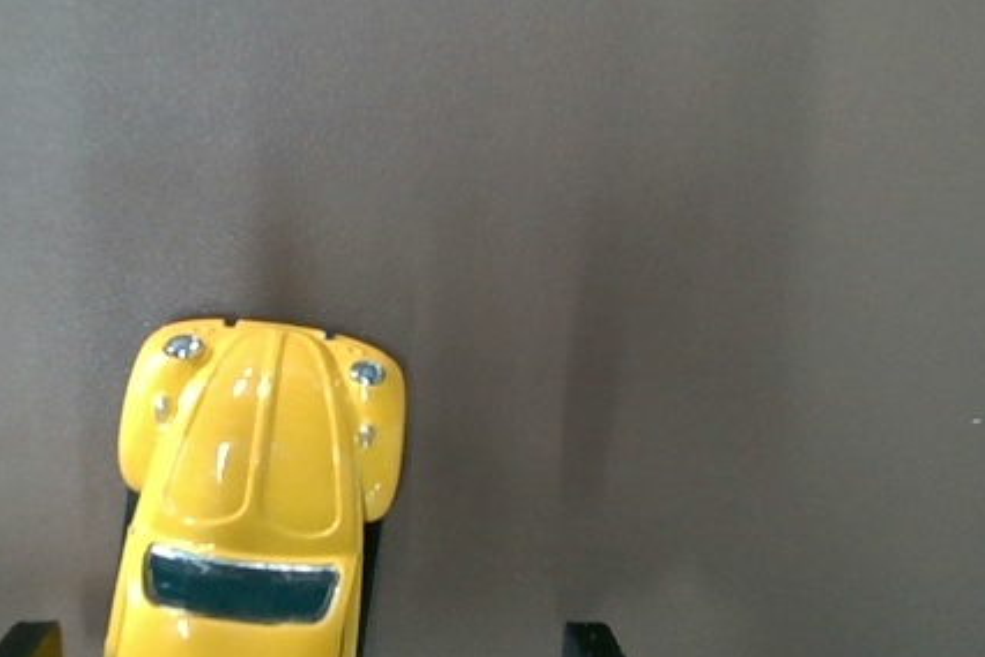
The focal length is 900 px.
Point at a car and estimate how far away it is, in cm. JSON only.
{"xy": [234, 604], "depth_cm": 13.7}
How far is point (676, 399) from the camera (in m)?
0.170
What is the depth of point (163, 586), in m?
0.137
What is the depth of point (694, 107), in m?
0.166
